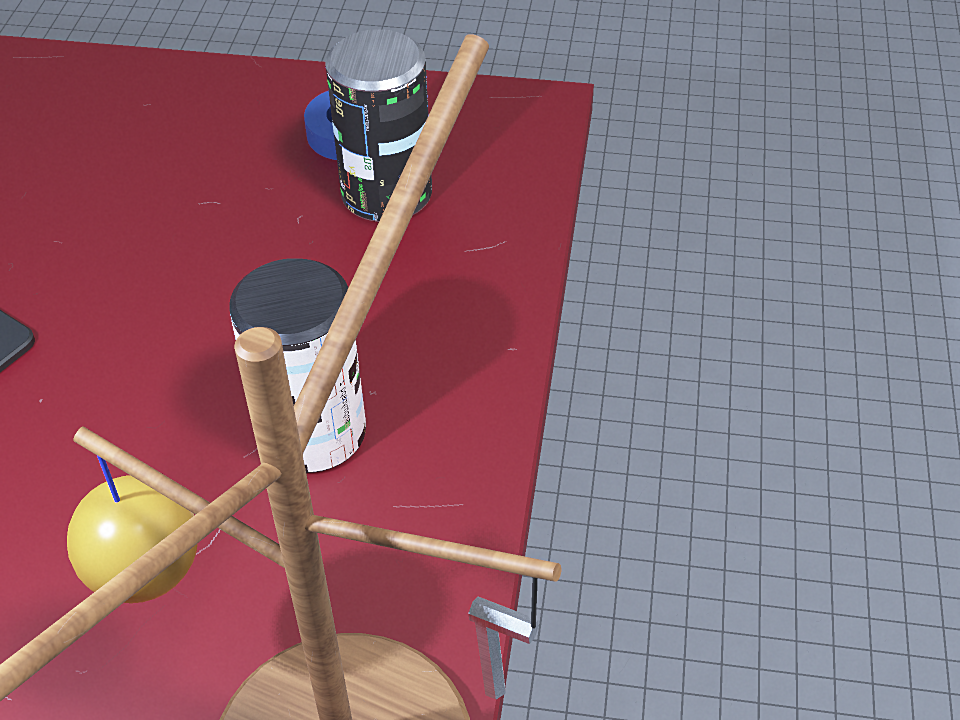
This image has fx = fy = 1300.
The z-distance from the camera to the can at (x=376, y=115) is 853 mm.
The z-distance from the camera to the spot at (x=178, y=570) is 572 mm.
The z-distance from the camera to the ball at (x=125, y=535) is 555 mm.
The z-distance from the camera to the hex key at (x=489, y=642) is 495 mm.
